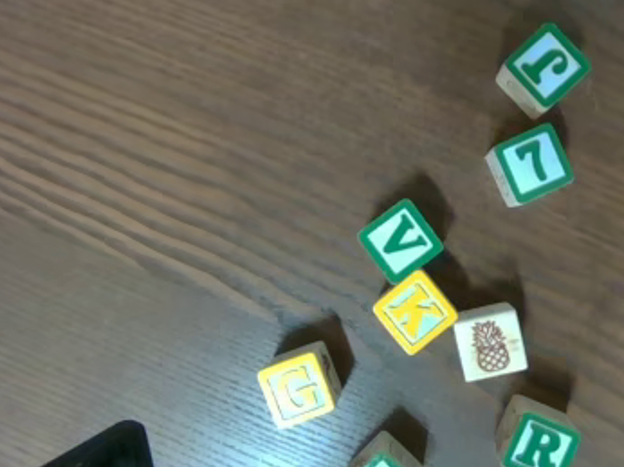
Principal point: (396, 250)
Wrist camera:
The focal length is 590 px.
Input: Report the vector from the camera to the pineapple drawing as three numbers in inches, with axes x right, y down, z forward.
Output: (1.7, 1.8, 10.8)
